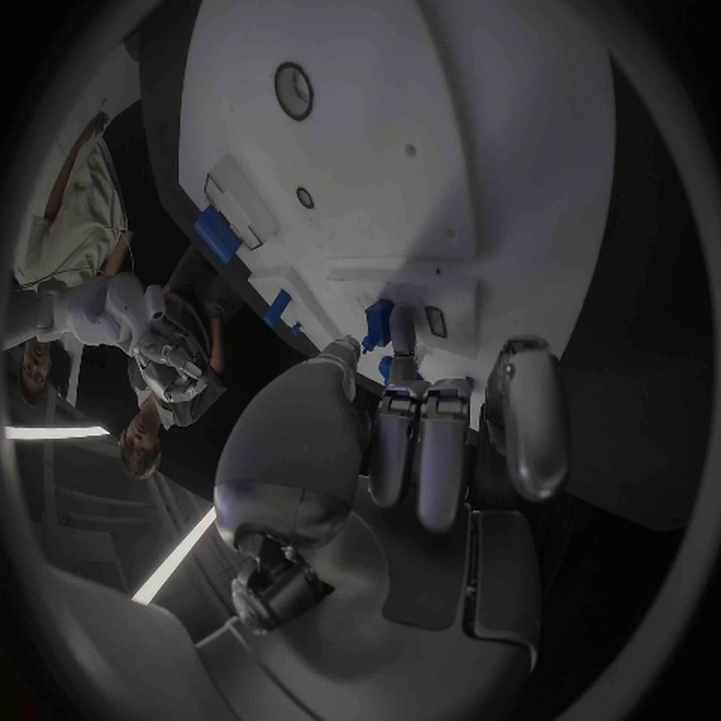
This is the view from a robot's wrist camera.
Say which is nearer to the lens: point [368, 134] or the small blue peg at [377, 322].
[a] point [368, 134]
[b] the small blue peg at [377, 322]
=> a
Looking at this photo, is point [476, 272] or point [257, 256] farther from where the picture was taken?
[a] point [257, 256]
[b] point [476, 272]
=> a
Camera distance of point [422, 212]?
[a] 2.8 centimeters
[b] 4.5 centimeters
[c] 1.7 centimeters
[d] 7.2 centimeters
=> d
